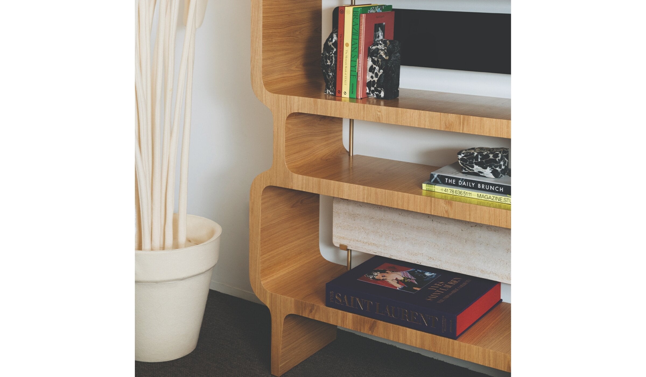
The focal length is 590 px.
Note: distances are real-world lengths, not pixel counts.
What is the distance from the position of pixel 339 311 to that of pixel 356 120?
61 cm

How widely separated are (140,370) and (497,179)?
1.18 meters

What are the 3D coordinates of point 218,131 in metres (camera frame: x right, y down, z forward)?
(-0.39, -0.21, 2.23)

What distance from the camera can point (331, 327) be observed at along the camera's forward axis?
1.96m

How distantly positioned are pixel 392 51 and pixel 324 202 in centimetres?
64

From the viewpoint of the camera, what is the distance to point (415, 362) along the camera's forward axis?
1.84 metres

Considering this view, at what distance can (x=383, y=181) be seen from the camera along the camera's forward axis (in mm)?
1548

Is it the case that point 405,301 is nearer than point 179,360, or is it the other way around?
point 405,301

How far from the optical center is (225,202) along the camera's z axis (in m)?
2.29

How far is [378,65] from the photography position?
1.52 meters

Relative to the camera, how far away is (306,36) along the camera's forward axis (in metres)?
1.78

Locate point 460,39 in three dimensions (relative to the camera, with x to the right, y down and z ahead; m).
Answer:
(0.37, -0.40, 1.60)

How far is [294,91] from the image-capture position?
1.63 metres

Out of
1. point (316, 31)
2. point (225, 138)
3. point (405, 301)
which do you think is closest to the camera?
point (405, 301)

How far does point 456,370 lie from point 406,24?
1040 millimetres

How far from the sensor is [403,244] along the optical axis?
174 cm

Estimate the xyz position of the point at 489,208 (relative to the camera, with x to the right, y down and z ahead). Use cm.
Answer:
(36, 4, 130)

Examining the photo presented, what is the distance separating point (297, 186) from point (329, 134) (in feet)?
0.93

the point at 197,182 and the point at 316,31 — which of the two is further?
the point at 197,182

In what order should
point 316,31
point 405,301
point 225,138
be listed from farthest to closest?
1. point 225,138
2. point 316,31
3. point 405,301

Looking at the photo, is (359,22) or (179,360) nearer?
(359,22)

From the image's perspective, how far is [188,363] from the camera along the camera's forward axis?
1.83 meters

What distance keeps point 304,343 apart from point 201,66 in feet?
3.58
